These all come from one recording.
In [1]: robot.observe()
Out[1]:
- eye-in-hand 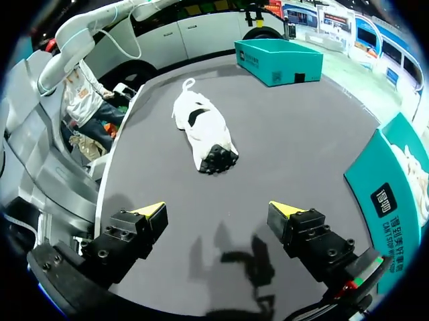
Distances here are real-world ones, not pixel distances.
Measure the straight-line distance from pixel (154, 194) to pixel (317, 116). 19.1 inches
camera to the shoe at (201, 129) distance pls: 9.6 inches
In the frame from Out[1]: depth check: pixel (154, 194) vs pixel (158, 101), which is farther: Pixel (158, 101)
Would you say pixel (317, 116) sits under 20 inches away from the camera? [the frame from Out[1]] Yes
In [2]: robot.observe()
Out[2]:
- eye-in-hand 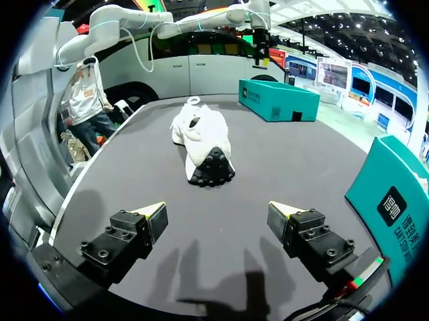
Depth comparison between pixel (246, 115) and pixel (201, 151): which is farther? Pixel (246, 115)
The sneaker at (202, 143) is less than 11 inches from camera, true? Yes
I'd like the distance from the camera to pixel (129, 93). 86.8 inches
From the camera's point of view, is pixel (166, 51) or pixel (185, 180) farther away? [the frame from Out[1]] Pixel (166, 51)
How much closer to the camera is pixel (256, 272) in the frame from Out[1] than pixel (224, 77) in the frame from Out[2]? 89.9 inches
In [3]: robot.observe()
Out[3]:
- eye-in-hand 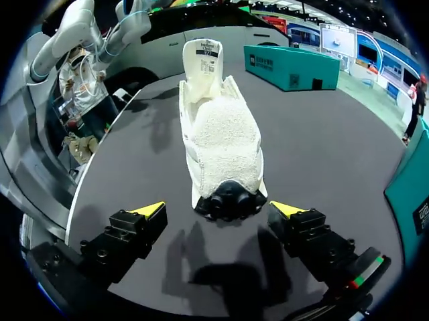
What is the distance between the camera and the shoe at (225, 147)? 4.1 inches
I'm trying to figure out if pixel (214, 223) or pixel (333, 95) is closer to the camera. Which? Pixel (214, 223)
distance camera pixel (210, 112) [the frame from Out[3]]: 3.9 inches
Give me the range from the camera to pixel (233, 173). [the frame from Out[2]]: 10.6 inches
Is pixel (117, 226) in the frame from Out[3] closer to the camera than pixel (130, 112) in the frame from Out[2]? Yes
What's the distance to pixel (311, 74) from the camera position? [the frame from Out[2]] 194.5 inches
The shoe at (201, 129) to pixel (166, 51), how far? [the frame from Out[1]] 102.1 inches
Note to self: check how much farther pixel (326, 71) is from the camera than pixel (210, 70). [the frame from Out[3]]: 5.8 inches
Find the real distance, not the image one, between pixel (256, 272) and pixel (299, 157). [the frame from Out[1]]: 9.5 inches
